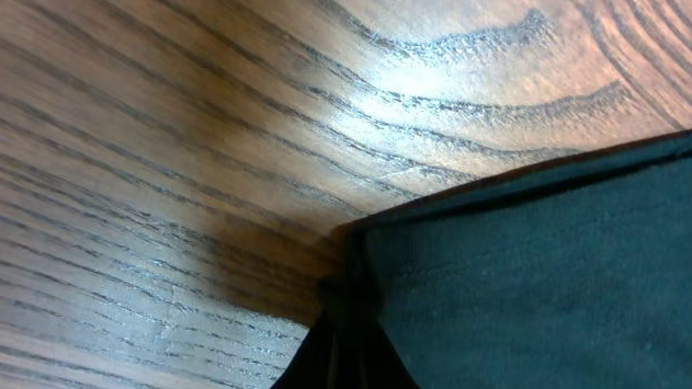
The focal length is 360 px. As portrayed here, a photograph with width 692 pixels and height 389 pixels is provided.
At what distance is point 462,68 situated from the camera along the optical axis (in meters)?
0.081

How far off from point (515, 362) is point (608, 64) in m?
0.091

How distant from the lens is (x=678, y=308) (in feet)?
0.394

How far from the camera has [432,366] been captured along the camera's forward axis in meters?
0.106

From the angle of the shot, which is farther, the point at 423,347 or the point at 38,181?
the point at 423,347

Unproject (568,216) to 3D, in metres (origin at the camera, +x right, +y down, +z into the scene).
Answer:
(0.062, 0.006, 0.099)

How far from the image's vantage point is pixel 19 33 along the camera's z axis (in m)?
0.065

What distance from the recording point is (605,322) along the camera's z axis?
0.116 meters

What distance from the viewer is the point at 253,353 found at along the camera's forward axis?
96 millimetres

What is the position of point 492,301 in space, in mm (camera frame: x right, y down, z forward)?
(42, 31, 101)

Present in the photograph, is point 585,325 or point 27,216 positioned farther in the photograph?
point 585,325

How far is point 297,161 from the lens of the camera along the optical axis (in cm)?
8.2

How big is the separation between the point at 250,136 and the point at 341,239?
0.109ft

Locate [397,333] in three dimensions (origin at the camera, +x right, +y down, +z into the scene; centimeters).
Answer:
(1.4, 3.9, 9.8)

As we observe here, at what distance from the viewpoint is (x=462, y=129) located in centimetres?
8.6

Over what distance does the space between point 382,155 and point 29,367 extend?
9.9 centimetres

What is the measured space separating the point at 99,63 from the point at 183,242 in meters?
0.041

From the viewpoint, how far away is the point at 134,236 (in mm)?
80

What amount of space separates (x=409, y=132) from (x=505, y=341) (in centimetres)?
7.4

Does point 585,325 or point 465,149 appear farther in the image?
point 585,325
